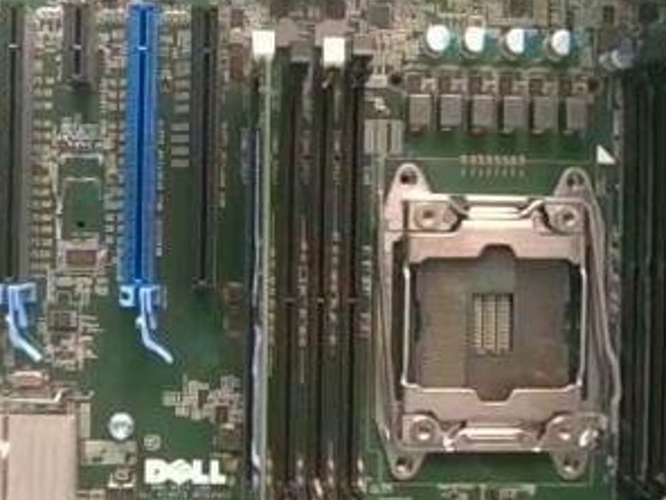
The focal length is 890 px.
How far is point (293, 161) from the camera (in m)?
0.29
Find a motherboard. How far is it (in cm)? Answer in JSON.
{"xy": [214, 194], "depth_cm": 29.2}
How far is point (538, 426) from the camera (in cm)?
29.4
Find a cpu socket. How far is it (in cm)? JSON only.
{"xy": [491, 311], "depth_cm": 29.5}
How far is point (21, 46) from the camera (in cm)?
28.7
